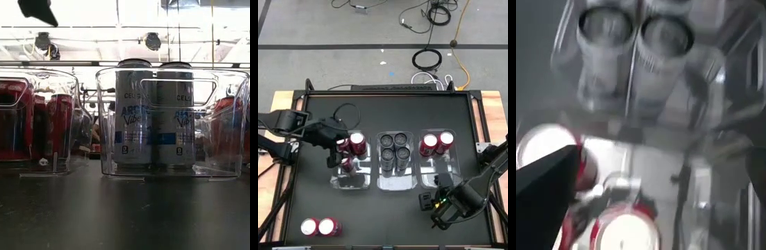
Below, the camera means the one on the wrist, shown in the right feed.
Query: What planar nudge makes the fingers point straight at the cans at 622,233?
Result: left 28 mm / down 113 mm
